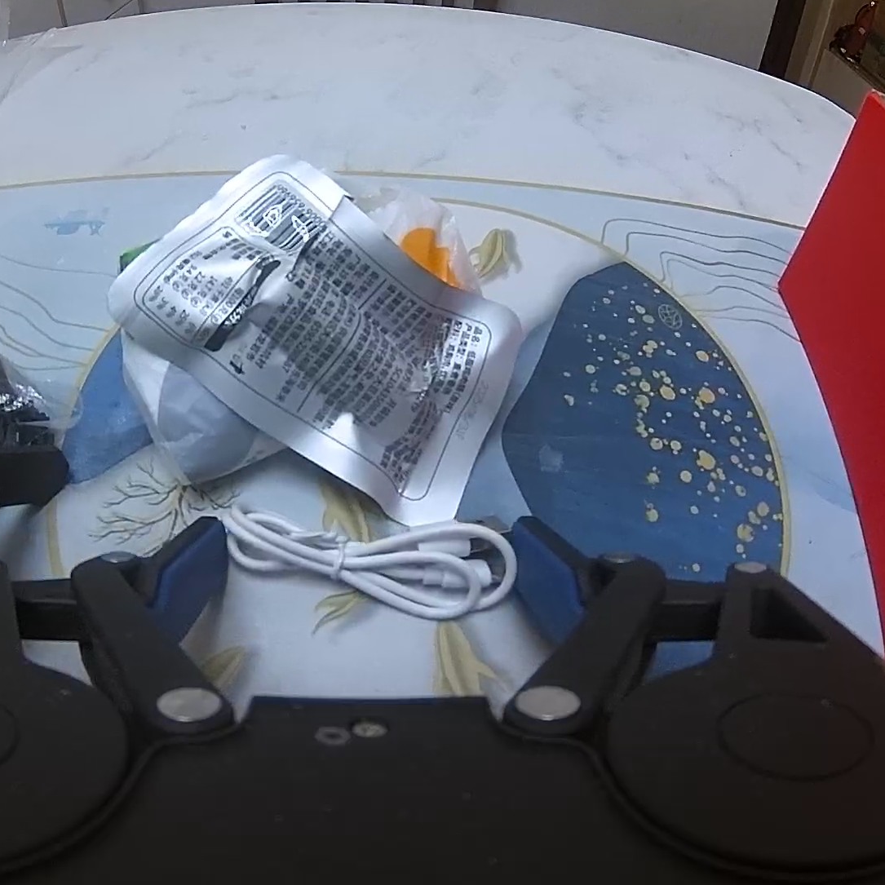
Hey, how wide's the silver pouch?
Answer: 0.061m
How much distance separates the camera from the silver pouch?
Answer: 0.155m
